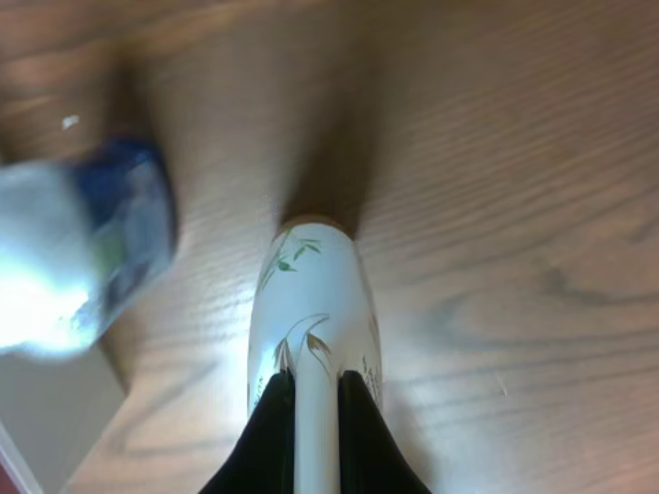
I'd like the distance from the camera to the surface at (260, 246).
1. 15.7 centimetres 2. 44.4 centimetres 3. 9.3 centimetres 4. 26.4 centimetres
4

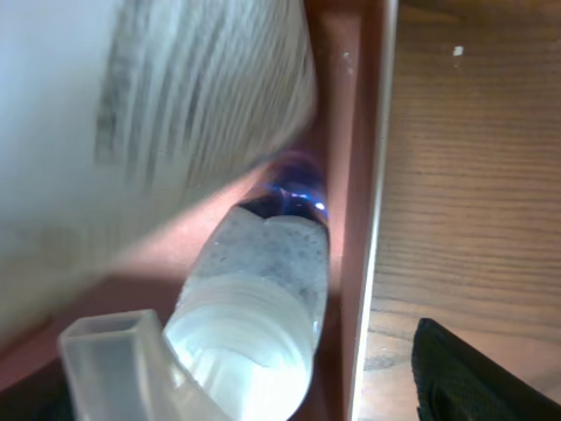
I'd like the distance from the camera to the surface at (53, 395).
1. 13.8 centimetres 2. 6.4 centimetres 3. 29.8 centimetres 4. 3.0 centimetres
2

